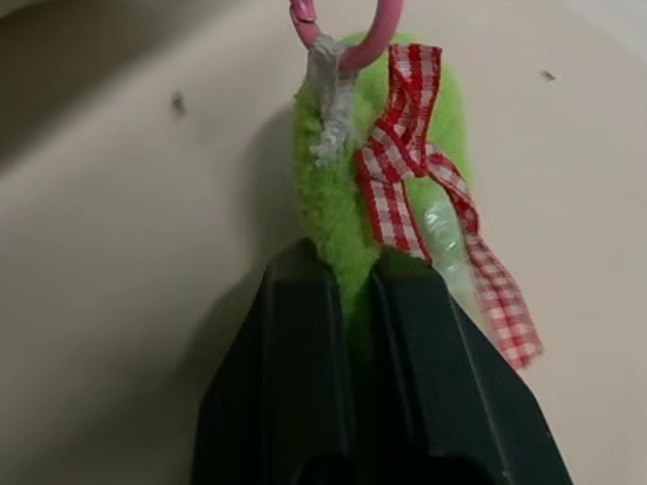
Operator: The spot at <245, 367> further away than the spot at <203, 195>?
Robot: No
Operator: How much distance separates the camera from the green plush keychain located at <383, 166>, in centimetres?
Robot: Around 10 cm.
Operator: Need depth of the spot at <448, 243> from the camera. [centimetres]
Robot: That's 10 cm.
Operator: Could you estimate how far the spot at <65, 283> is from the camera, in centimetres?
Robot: 9 cm.
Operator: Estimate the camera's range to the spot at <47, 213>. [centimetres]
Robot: Roughly 10 cm.
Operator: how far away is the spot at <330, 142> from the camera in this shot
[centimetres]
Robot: Close to 9 cm.
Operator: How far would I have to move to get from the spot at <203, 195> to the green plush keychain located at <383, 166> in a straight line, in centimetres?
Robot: I'd say 4 cm.
